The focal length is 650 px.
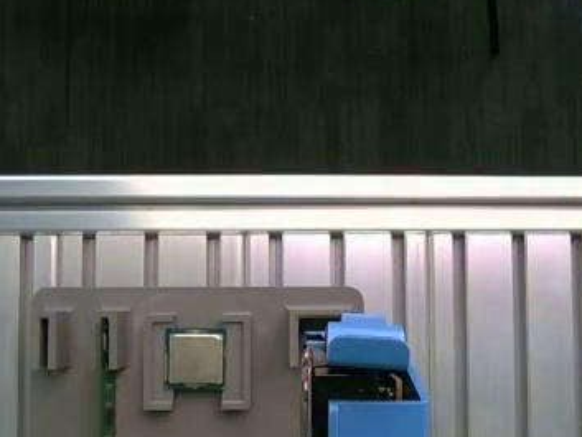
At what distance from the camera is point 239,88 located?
127.4cm

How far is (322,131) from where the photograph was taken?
1.26 metres

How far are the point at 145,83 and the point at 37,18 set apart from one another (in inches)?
9.55

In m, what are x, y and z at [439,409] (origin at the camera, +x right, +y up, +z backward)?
(0.095, -0.122, -0.404)

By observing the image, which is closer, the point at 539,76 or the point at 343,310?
the point at 343,310

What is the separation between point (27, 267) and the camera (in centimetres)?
41.8

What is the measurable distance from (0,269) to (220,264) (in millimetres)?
137

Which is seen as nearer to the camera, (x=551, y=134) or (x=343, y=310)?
(x=343, y=310)

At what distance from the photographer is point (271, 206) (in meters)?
0.42

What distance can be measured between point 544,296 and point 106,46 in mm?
1077

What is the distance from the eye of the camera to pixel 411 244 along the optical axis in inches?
16.52

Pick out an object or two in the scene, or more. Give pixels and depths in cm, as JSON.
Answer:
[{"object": "processor chip", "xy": [197, 360], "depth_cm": 38.7}]

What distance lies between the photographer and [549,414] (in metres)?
0.41

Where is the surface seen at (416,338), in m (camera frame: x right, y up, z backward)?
(0.080, -0.077, -0.410)

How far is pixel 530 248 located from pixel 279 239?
163 millimetres

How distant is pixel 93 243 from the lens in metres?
0.42

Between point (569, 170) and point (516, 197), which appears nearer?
point (516, 197)

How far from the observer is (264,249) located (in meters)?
0.42
